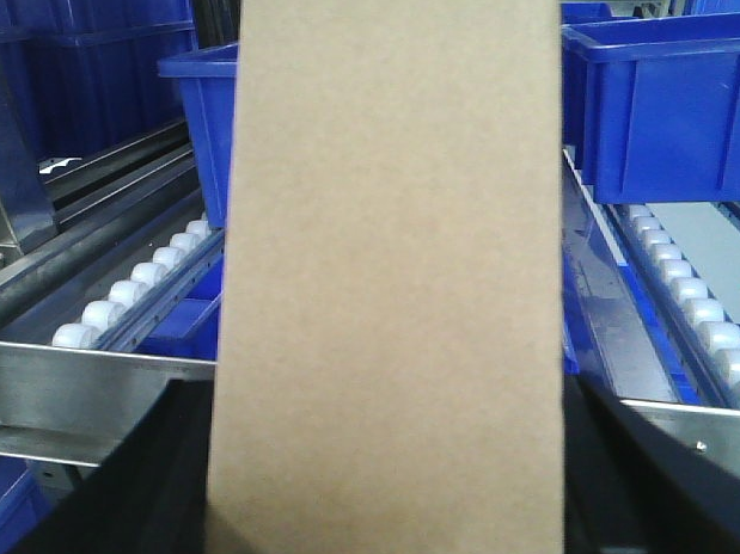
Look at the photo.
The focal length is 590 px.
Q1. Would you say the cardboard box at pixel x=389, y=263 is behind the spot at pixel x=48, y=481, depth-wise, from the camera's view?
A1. no

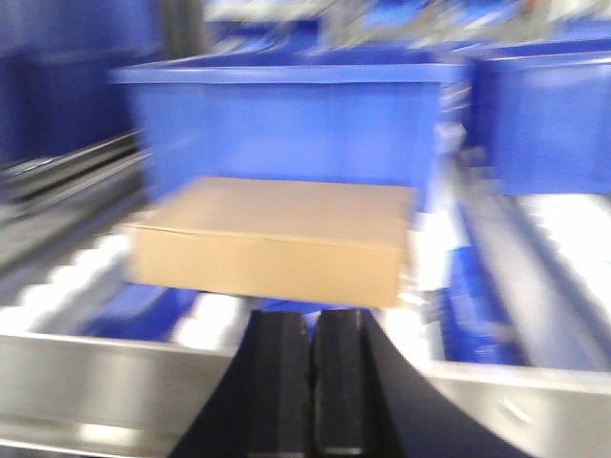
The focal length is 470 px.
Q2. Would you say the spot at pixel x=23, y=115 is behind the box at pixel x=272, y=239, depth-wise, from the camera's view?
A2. yes

